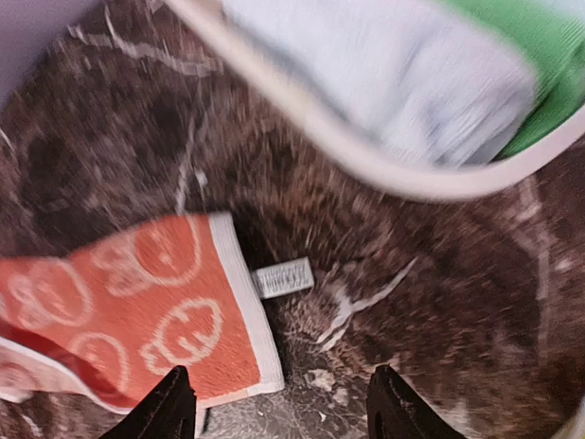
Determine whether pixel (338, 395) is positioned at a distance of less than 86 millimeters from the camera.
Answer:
Nope.
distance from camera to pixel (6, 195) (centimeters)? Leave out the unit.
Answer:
25.3
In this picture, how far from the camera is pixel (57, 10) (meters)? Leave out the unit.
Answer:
0.298
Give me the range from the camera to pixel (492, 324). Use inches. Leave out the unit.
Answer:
5.9
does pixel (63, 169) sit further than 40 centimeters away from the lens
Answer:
Nope.
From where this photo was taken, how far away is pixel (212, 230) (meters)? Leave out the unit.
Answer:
0.174
